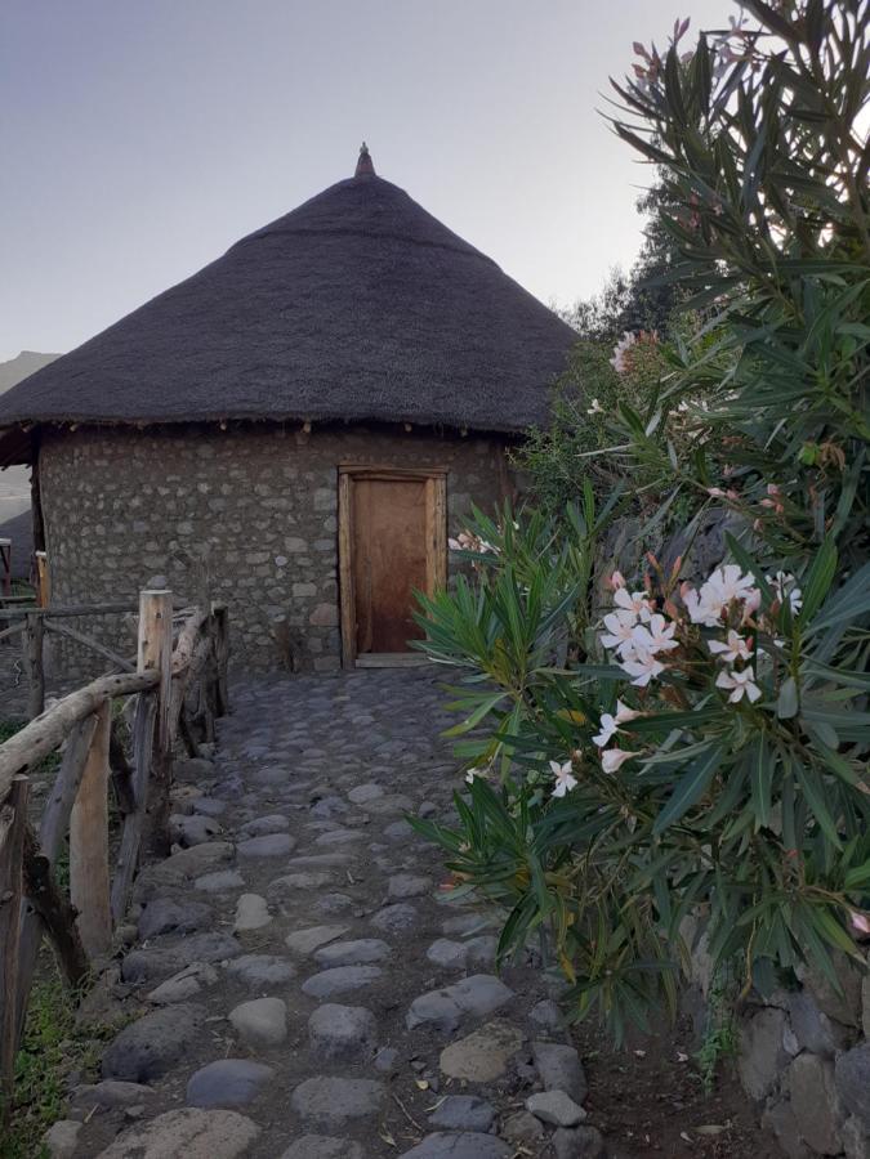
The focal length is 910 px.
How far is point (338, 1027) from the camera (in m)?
2.648
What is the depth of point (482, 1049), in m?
2.502
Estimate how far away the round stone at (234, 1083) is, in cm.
242.6
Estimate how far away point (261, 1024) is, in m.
2.736
